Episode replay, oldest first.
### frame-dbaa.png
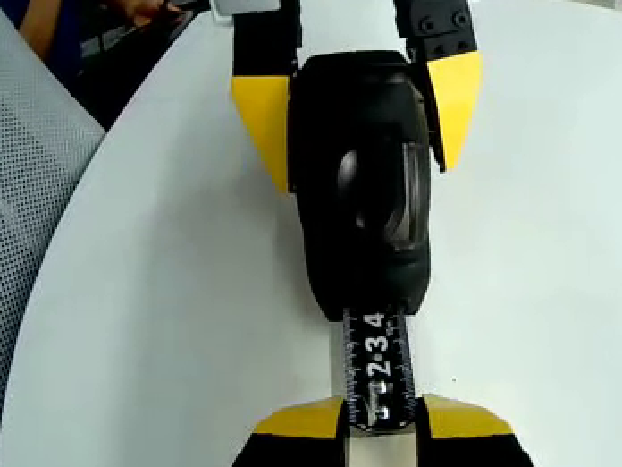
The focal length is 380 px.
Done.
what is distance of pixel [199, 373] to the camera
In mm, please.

150 millimetres

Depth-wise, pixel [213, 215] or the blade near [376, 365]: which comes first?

the blade near [376, 365]

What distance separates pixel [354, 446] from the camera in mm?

123 millimetres

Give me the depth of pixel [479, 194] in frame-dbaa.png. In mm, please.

185 millimetres

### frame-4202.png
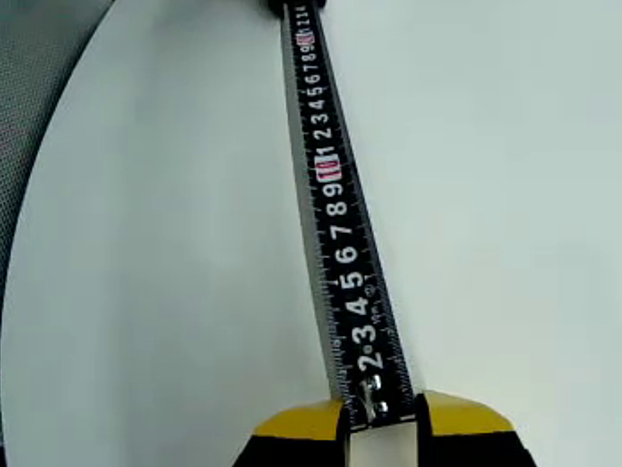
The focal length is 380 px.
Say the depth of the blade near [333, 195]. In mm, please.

152 millimetres

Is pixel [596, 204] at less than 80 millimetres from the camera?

no

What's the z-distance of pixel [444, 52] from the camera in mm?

199 millimetres

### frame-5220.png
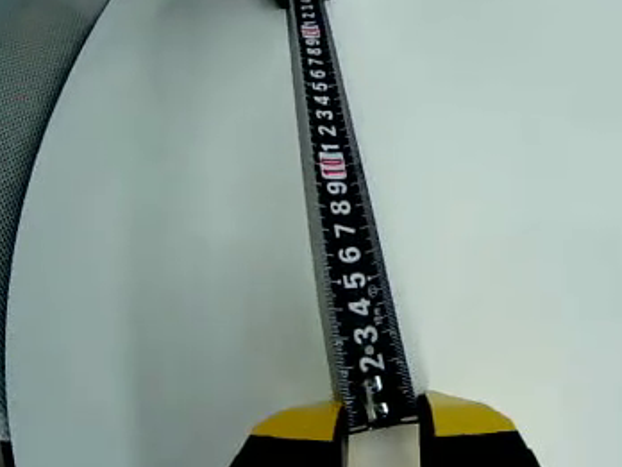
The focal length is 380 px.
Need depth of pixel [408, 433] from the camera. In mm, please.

120 millimetres

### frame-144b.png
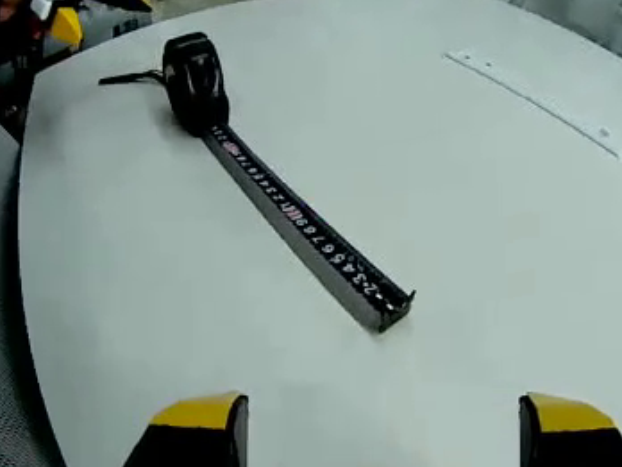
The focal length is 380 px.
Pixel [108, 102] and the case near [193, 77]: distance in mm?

175 millimetres

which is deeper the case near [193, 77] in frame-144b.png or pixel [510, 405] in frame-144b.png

the case near [193, 77] in frame-144b.png

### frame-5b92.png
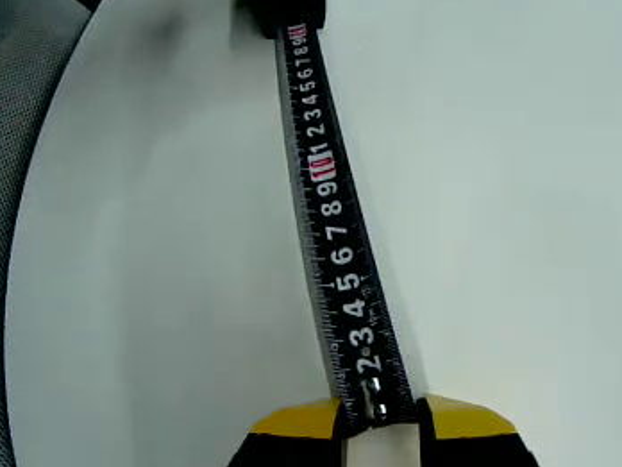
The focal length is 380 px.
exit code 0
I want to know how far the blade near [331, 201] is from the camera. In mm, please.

145 millimetres

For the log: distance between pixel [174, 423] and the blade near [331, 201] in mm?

112 millimetres

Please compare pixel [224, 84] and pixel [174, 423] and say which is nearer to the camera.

pixel [174, 423]

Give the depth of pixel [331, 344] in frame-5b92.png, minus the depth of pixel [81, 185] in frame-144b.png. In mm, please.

-178 millimetres

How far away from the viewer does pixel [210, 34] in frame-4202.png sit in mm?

246 millimetres

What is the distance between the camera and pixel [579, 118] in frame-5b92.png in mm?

154 millimetres

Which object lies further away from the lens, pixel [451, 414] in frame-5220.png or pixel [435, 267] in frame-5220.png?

pixel [435, 267] in frame-5220.png

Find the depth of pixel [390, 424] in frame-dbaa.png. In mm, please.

110 millimetres

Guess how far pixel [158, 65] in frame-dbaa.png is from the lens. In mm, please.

355 millimetres

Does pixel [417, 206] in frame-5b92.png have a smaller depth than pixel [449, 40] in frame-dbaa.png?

no

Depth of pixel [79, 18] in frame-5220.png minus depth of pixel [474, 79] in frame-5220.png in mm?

120 millimetres

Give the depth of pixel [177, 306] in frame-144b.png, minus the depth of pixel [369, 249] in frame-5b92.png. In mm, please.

88 millimetres

